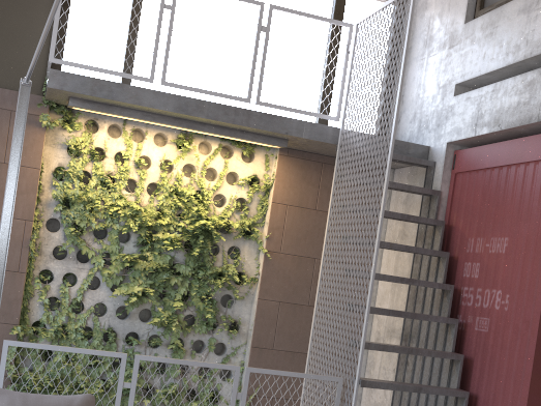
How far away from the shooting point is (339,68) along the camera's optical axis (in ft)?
32.5

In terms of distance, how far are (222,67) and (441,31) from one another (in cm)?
224

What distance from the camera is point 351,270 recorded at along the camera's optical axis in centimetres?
776

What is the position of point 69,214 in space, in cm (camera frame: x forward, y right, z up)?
(902, -196, -13)

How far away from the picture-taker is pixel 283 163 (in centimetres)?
947

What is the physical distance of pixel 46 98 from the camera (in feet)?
28.7

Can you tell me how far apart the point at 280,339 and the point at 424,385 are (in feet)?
7.53

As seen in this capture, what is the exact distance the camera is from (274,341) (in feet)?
30.7

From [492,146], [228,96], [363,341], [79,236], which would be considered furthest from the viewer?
[79,236]

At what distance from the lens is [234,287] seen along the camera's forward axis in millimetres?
9280

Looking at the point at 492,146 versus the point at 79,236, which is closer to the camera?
the point at 492,146

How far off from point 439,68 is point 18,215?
435 centimetres

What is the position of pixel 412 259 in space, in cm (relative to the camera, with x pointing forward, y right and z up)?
(897, 141, -56)

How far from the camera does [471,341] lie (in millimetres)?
7754

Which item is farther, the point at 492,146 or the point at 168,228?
the point at 168,228

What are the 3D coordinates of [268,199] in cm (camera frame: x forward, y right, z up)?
(956, -2, 3)

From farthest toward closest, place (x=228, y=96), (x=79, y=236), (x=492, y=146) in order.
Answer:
(x=79, y=236), (x=228, y=96), (x=492, y=146)

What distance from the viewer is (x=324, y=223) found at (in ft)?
31.4

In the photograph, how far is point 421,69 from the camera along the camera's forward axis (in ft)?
31.4

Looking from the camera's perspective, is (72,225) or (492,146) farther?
(72,225)

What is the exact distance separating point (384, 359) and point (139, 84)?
373cm

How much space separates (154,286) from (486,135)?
3.60 meters

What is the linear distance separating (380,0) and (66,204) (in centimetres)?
399
